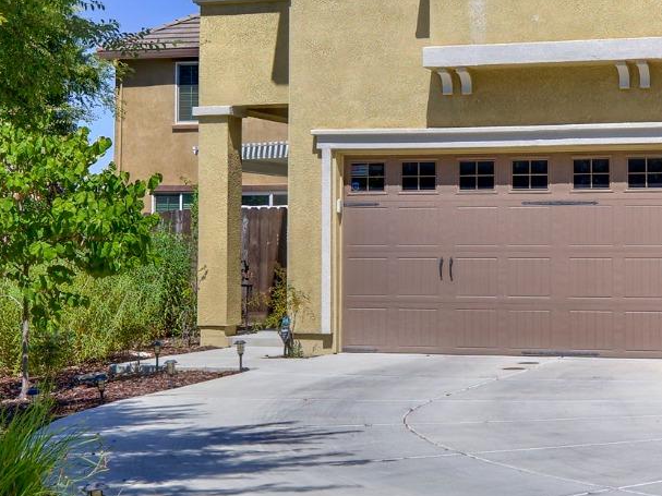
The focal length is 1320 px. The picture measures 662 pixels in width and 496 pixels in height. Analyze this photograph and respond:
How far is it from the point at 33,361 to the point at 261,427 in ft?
16.4

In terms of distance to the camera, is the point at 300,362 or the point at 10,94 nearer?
the point at 10,94

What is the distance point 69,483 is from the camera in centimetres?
814

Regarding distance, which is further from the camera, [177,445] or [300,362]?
[300,362]

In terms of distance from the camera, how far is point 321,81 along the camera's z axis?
16.8 meters

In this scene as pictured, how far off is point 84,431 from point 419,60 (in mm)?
6930

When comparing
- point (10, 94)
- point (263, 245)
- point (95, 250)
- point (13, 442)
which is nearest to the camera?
point (13, 442)

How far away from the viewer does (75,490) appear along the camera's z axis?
8.22 m

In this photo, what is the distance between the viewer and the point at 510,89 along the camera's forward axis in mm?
15679

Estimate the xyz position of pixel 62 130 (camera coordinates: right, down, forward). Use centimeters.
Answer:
(-506, -226, 2566)

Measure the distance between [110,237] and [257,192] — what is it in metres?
19.3

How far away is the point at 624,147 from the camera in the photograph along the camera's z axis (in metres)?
15.2

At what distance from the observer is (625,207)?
50.2 ft

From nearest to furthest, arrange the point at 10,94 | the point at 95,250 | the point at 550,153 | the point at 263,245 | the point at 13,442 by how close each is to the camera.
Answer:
the point at 13,442 → the point at 10,94 → the point at 95,250 → the point at 550,153 → the point at 263,245

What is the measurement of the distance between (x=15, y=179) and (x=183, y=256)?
7.16m

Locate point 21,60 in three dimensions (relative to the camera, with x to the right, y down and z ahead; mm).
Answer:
(-2259, -1384, 9918)

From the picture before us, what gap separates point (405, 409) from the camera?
11.9 meters

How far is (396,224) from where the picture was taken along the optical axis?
54.4ft

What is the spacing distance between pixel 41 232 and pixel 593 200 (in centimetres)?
648

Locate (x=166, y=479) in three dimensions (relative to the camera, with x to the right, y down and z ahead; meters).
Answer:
(-1.07, 1.51, 8.95)

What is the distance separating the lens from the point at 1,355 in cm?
1587

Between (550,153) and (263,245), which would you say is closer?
(550,153)

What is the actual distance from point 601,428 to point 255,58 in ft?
29.9
